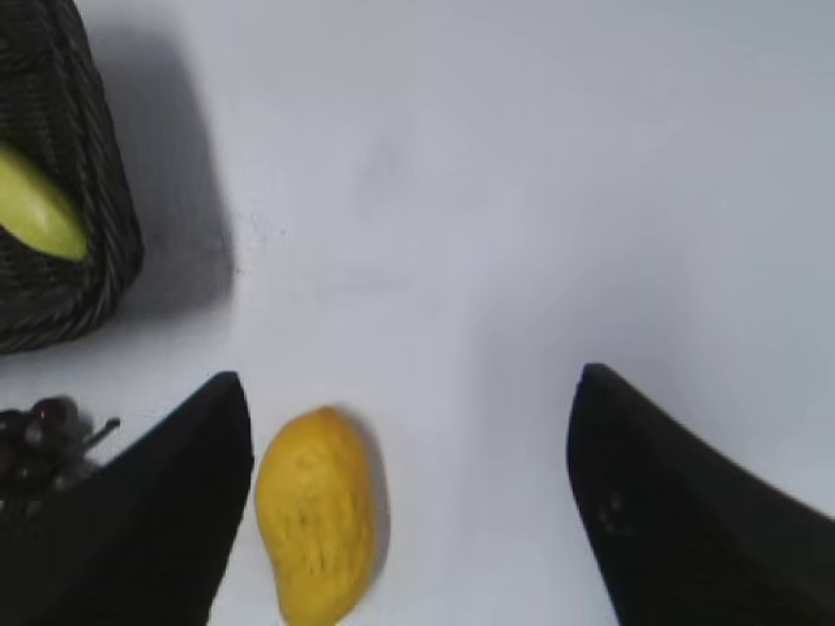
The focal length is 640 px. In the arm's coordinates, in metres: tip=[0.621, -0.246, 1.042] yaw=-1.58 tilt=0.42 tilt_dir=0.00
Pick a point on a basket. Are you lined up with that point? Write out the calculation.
Basket: at (91, 249)
Where the gripper would land: (406, 328)
Gap right in the image ≈ -0.136 m
Gap up in the image ≈ 0.042 m
Image right, in the arm's axes = (cos(yaw), sin(yaw)) = (cos(-1.58), sin(-1.58)) = (-0.009, -1.000)
Image up, in the arm's axes = (-sin(yaw), cos(yaw)) = (1.000, -0.009)
Move = gap right · image right + gap up · image up = -0.136 · (-0.009, -1.000) + 0.042 · (1.000, -0.009) = (0.043, 0.136) m
Goal = tip + move = (0.621, -0.246) + (0.043, 0.136) = (0.664, -0.110) m
Length of the move = √(0.043² + 0.136²) = 0.143 m
Lined up (within 0.02 m)? 0.143 ≥ 0.02, so no
